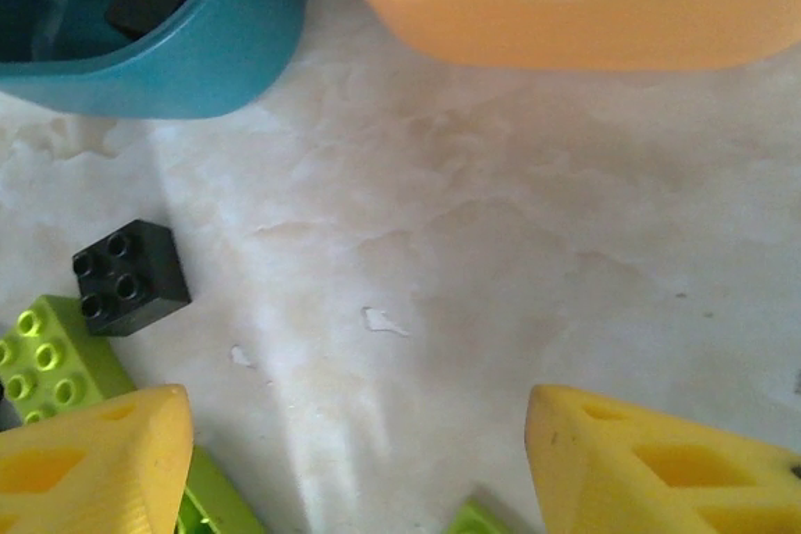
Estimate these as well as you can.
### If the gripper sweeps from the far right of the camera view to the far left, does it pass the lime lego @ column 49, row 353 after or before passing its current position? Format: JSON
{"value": "after"}

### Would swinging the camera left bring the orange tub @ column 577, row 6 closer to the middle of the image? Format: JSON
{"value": "no"}

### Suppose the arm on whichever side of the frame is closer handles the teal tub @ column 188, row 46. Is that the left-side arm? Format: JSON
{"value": "yes"}

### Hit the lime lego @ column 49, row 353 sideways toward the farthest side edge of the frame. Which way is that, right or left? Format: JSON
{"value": "right"}

